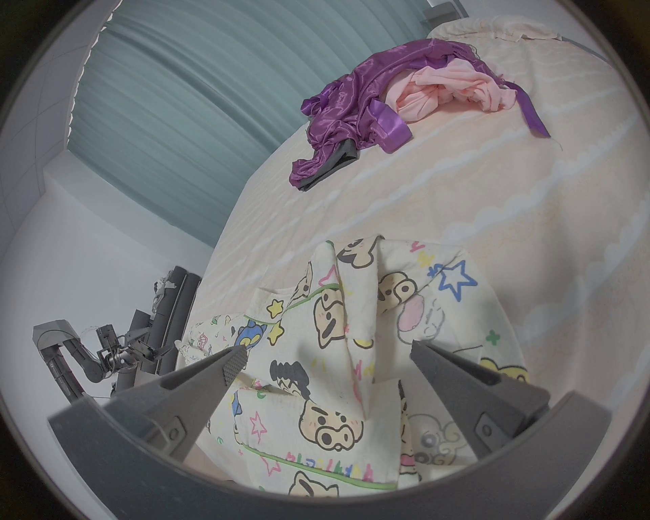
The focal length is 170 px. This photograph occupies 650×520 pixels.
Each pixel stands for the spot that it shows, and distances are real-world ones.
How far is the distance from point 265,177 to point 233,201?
3.982 ft

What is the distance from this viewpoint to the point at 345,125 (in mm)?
259

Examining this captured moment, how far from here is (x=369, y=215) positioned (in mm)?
183

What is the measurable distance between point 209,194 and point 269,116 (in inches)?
40.35

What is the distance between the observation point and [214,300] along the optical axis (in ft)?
1.33

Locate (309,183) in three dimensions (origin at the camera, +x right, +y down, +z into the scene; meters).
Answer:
(-0.028, -0.149, 0.319)

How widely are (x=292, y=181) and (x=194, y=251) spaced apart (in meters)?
2.14

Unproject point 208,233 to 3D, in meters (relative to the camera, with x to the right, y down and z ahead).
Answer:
(-1.483, -0.356, 1.975)

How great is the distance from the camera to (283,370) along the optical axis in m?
0.11

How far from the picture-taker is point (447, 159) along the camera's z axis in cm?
14.3

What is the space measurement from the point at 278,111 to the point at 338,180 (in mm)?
1321

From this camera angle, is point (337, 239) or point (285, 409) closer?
point (285, 409)

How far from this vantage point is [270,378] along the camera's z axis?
121 millimetres

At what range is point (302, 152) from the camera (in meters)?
0.52

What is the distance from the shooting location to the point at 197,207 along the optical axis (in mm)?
1663

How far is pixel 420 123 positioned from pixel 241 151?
5.157ft

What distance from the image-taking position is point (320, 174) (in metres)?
0.30

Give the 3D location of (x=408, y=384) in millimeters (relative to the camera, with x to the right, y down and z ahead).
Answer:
(52, 76, 88)

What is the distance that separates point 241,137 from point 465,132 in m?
1.60

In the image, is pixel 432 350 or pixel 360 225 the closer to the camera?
pixel 432 350

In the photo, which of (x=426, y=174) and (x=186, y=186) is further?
(x=186, y=186)

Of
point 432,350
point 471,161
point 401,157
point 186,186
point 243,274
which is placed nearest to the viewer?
point 432,350

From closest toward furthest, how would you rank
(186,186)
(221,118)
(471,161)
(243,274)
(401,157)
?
(471,161) → (401,157) → (243,274) → (221,118) → (186,186)
